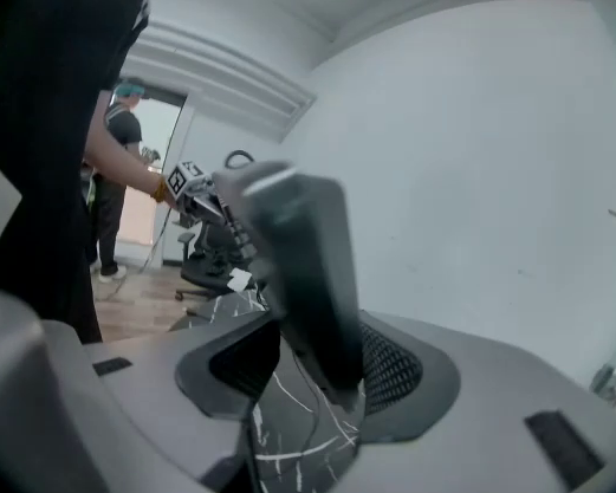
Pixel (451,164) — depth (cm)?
Looks like 51.5cm.
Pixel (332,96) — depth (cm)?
Looks like 105.9cm.
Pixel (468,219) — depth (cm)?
Looks like 47.4cm.
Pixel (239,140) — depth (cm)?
Looks like 145.5cm.
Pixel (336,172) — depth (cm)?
Looks like 98.8cm.
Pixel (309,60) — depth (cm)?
Looks like 129.5cm.
